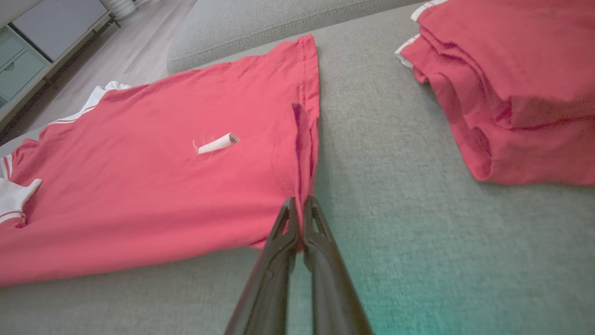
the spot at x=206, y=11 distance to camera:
20 in
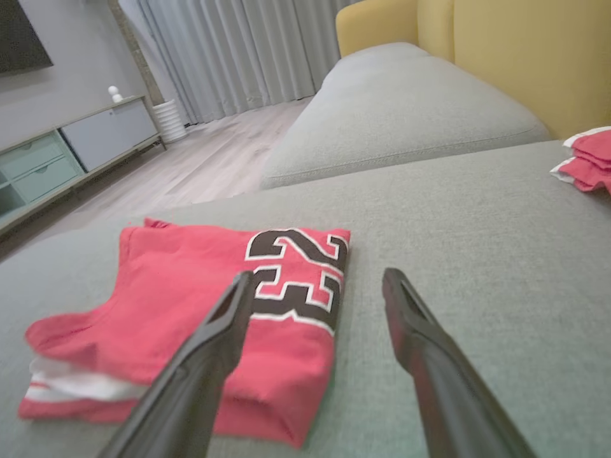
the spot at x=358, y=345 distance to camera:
7 in
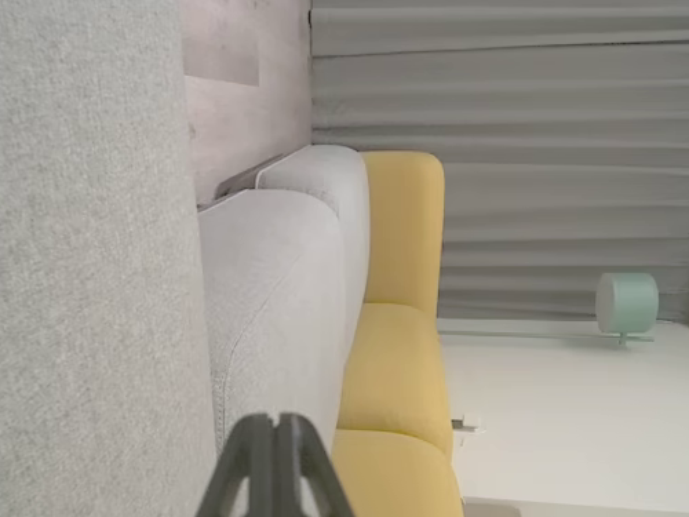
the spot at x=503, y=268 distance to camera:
150 in
